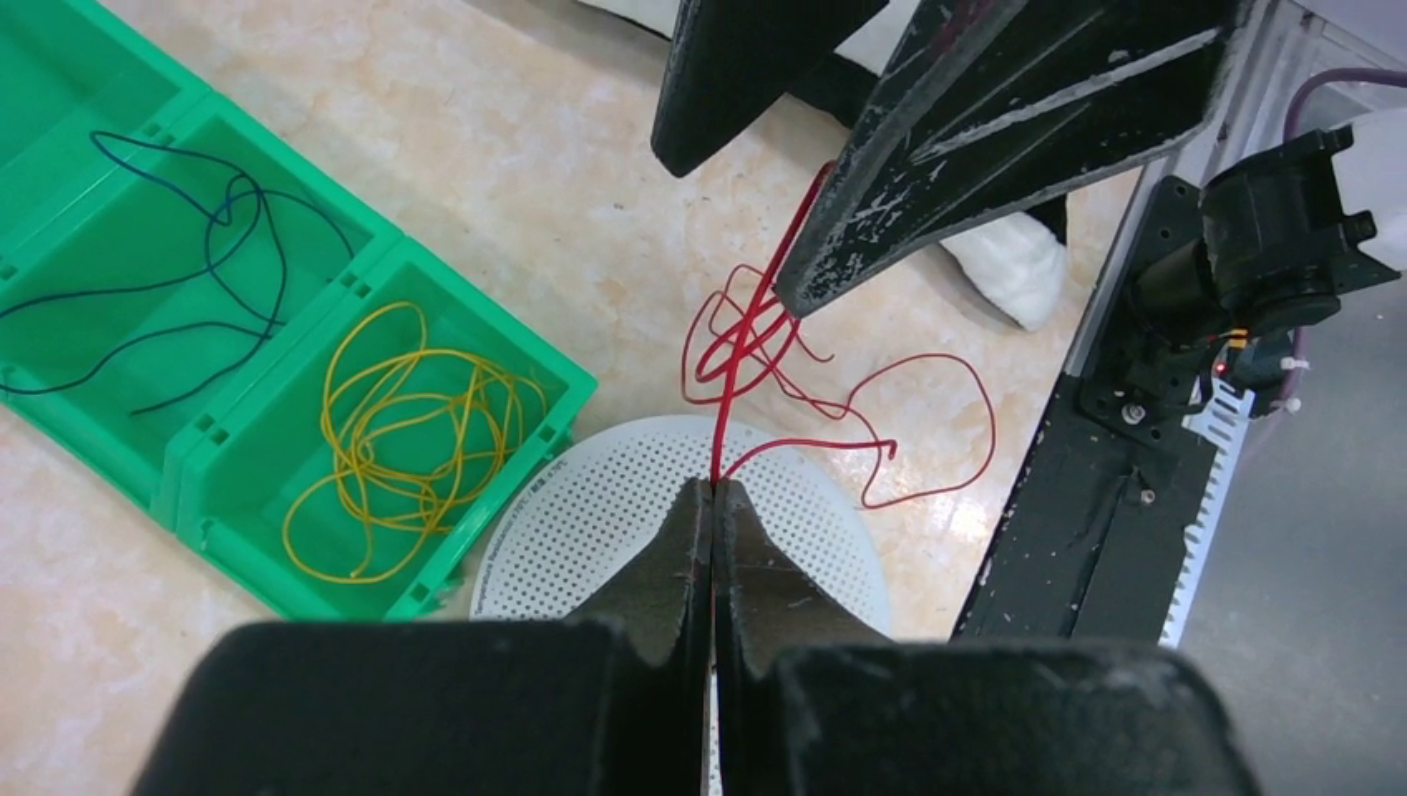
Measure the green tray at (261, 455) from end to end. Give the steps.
Real span ≈ 18.1 cm
Edge pixels: (256, 595), (495, 303)
Span in the image = √((495 - 256)² + (595 - 303)²) = 377 px
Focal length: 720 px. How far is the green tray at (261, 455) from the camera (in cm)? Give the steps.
Distance from the camera = focal length · real span / span in the image = 720 · 18.1 / 377 = 34.6 cm
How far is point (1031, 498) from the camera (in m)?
0.446
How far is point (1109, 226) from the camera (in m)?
0.503
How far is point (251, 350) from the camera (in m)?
0.395
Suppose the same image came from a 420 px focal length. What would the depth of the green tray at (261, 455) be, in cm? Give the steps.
Distance from the camera = focal length · real span / span in the image = 420 · 18.1 / 377 = 20.2 cm
